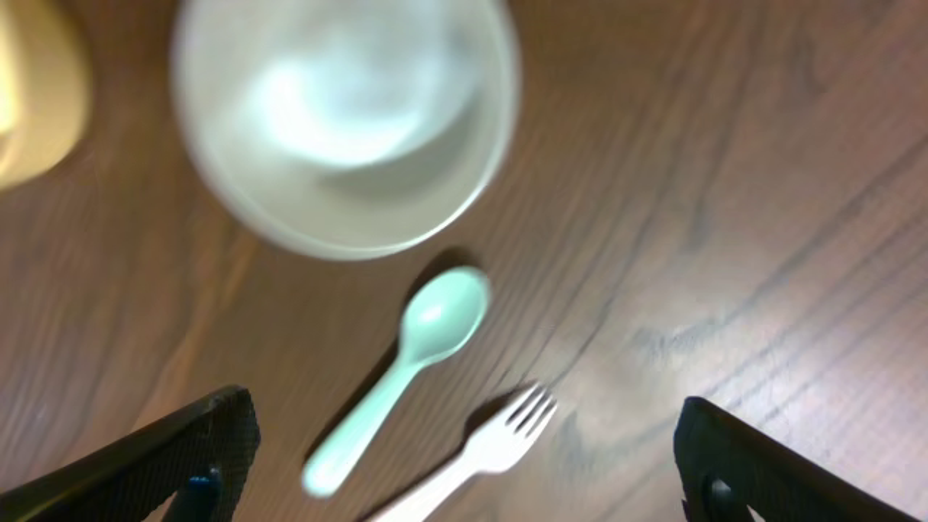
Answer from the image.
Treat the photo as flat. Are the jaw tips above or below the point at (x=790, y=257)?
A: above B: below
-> B: below
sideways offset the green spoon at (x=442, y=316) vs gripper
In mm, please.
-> Left 9 mm
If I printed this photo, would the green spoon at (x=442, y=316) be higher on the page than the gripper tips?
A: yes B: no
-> A: yes
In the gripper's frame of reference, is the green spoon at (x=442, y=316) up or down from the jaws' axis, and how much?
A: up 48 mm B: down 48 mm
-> B: down 48 mm
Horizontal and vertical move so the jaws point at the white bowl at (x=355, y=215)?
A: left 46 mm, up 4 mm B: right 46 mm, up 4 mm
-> A: left 46 mm, up 4 mm
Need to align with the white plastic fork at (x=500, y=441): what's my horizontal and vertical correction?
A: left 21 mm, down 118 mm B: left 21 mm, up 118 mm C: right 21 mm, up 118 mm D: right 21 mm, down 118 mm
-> D: right 21 mm, down 118 mm
